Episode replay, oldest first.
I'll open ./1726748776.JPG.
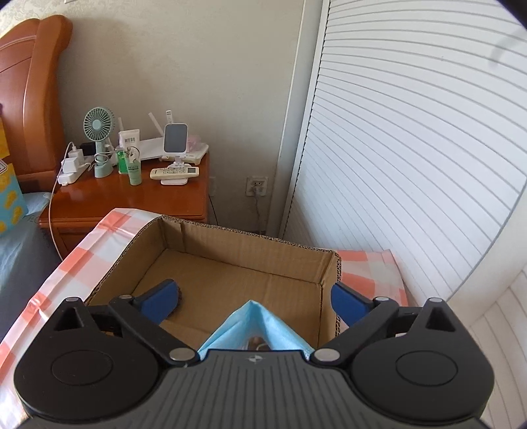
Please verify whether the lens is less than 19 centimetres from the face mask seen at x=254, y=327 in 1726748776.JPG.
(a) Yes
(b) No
b

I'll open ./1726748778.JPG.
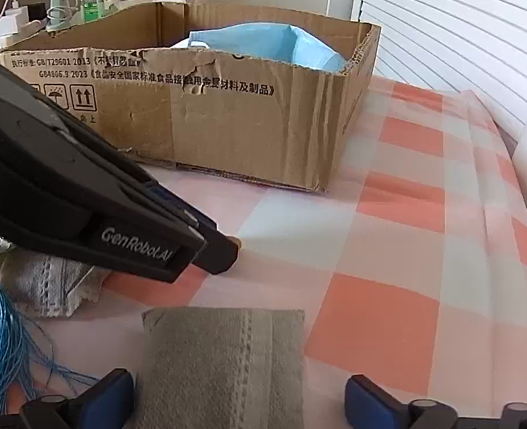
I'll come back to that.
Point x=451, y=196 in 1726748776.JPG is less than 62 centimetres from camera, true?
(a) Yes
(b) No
a

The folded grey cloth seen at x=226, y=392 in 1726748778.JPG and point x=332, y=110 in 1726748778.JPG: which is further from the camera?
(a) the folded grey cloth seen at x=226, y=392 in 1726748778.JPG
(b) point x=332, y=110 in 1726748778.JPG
b

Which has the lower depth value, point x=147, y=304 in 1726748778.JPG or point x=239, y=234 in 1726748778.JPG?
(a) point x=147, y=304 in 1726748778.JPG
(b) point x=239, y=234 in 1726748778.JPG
a

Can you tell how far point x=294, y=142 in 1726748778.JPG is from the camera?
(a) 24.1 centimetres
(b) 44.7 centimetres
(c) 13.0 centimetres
a

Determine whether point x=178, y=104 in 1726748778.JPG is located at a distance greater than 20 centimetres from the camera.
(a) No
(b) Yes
b

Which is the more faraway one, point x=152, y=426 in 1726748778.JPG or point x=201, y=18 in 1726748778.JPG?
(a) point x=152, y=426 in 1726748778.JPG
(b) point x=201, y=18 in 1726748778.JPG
b

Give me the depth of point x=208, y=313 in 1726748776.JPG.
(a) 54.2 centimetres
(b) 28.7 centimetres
b

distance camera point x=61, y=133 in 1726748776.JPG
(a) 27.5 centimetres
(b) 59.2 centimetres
b

